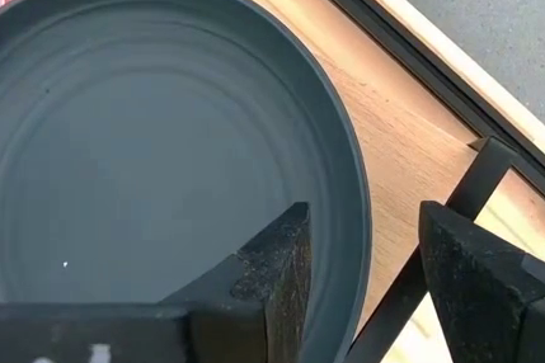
Determine whether the black plate seen at x=137, y=118 is positioned to the right of the gripper in the frame.
(A) Yes (B) No
Answer: (B)
Vertically, in the gripper's view, how far is the black plate seen at x=137, y=118 from the jaws' center line?
Answer: Up by 0.4 centimeters
Along the line the hand is pointing, how far ahead of the fingertips does the black plate seen at x=137, y=118 lie?
(A) 3.9 centimeters (B) 1.0 centimeters (C) 7.6 centimeters (D) 2.0 centimeters
Answer: (C)
